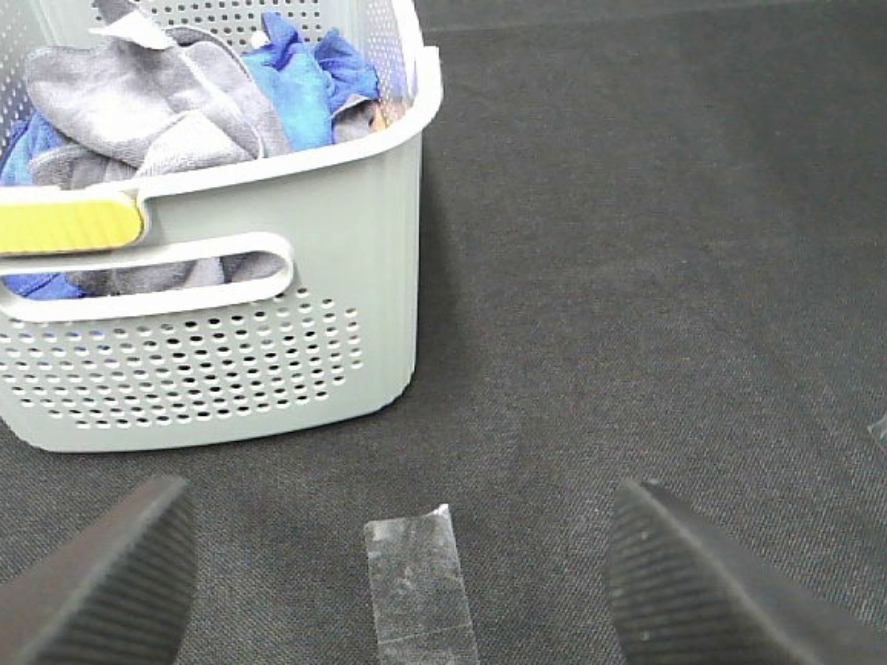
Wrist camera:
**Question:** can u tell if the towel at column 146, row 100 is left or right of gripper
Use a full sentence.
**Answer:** The towel at column 146, row 100 lies to the gripper's left.

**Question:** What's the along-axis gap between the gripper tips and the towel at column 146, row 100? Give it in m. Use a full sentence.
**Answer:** Measured along the approach axis, the fingertips are short of the towel at column 146, row 100 by 0.364 metres.

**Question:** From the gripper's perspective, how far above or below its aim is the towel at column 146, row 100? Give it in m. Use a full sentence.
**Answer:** The end-effector-frame vertical offset from the gripper line to the towel at column 146, row 100 comes out to 0.042 metres up.

